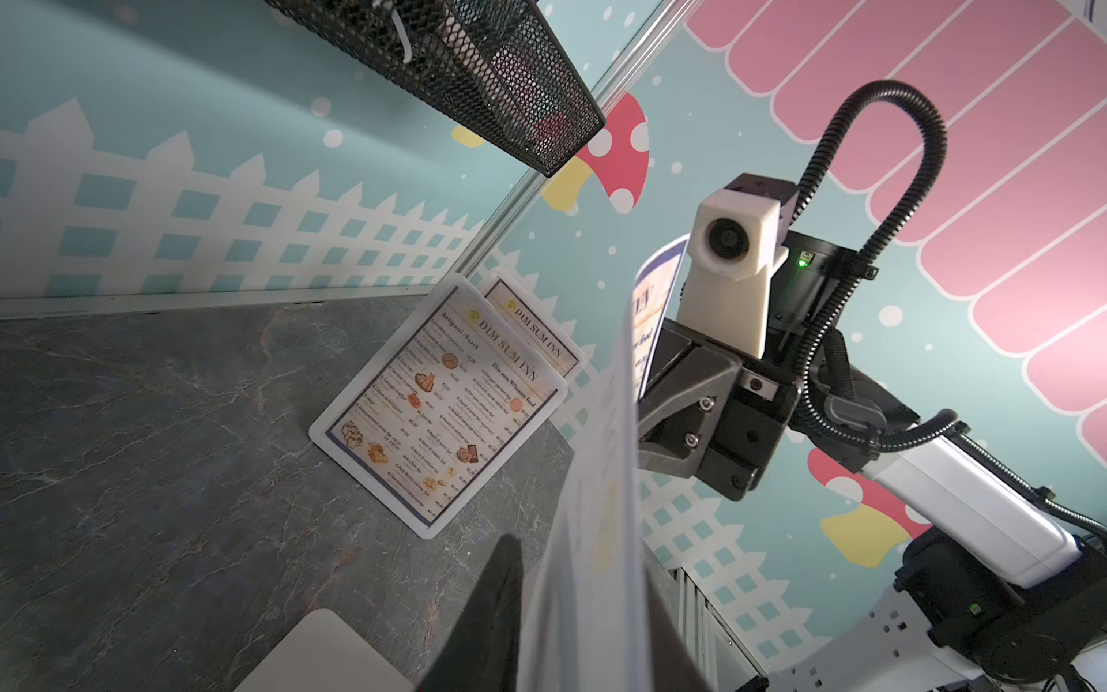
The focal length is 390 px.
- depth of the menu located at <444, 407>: 0.399 metres.
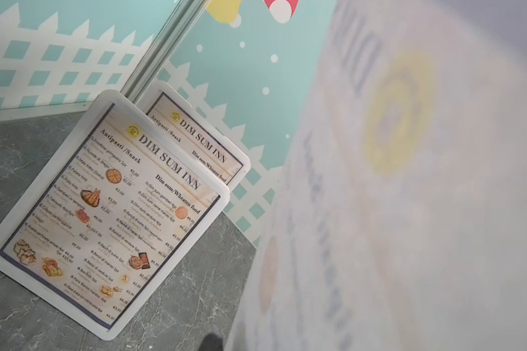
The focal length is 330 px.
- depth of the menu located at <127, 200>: 0.358 metres.
